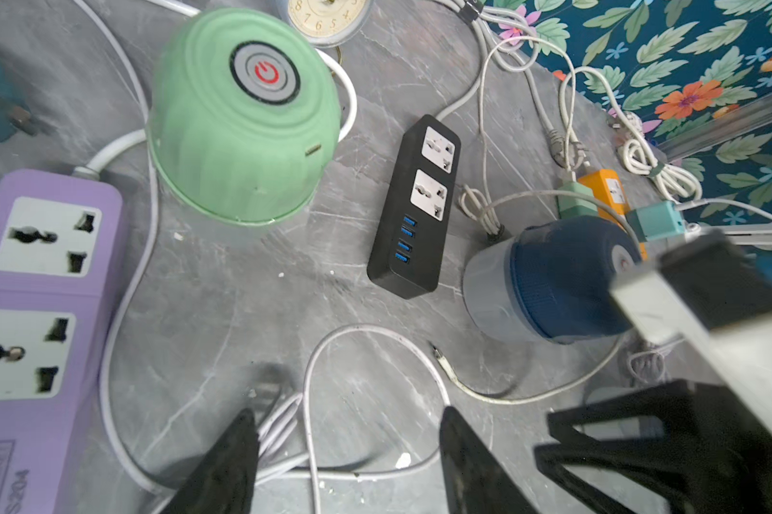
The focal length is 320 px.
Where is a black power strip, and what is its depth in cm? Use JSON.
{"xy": [406, 255], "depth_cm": 24.7}
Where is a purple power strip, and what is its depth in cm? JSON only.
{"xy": [5, 481], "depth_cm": 12.5}
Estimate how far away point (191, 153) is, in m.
0.128
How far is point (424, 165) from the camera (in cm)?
28.4
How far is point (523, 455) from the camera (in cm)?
28.1
